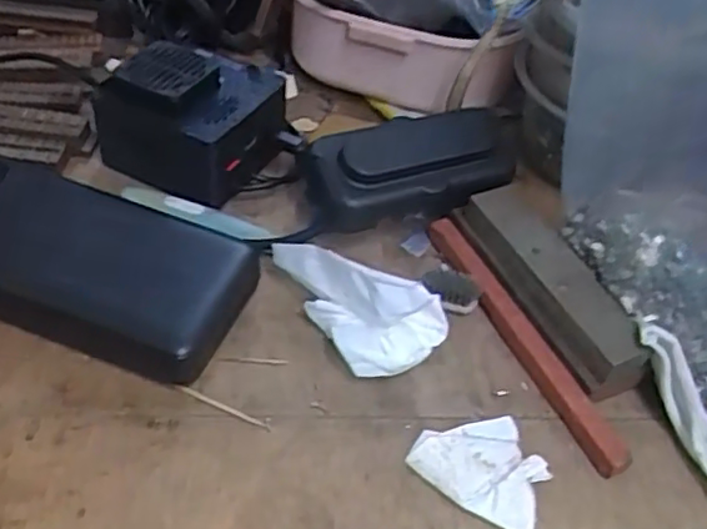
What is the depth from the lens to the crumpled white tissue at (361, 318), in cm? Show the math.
Opposite edges: (294, 244), (399, 374)
Real size across the line of sight ≈ 7.3 cm
Size in the image = √((399 - 294)² + (374 - 244)²) = 167 px
Focal length ≈ 740 px
Depth = focal length · real size / size in the image = 740 · 7.3 / 167 = 32.3 cm
